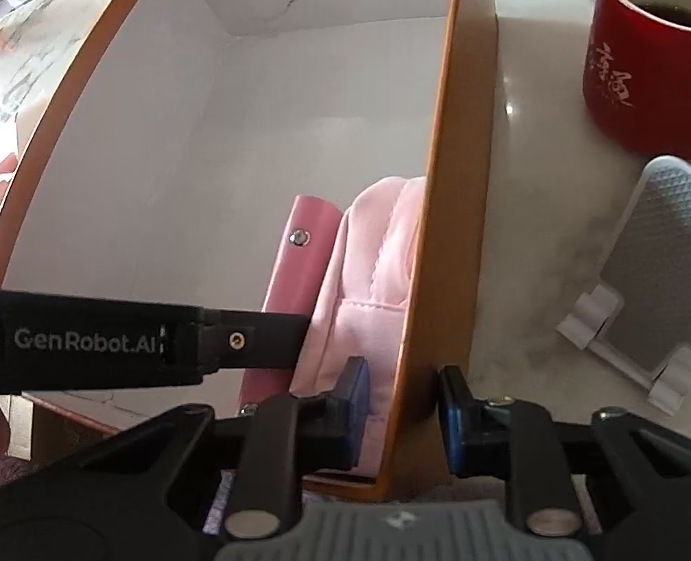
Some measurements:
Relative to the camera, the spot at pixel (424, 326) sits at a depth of 5.2 in.
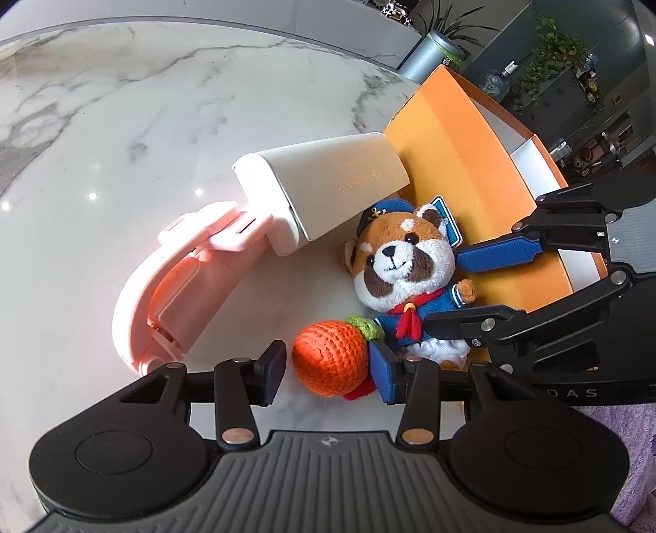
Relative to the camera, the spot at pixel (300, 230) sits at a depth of 6.0 in.
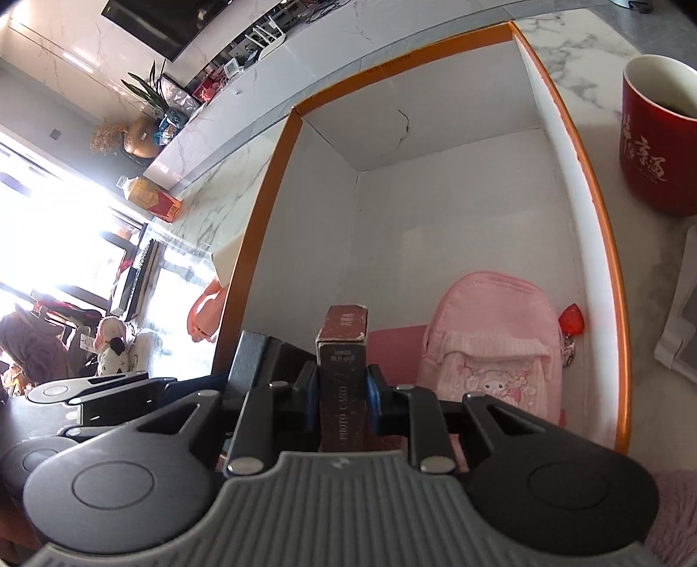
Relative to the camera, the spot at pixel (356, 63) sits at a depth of 53.8 in.
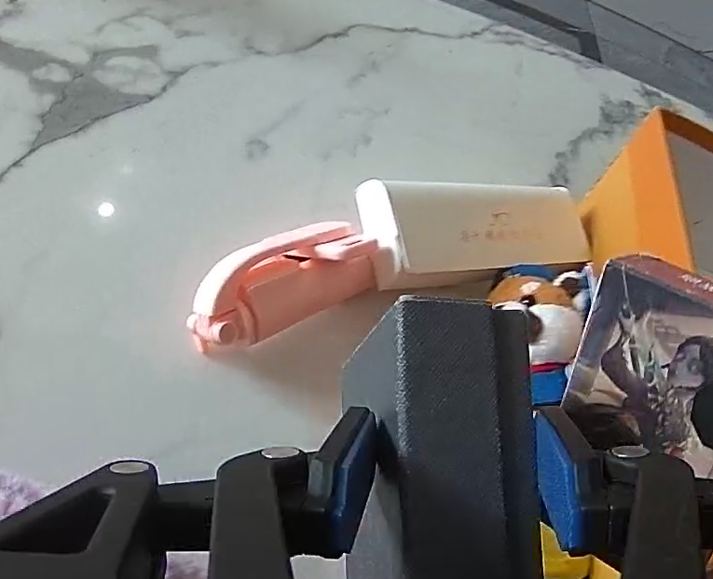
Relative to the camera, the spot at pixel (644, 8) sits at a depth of 67.2 in.
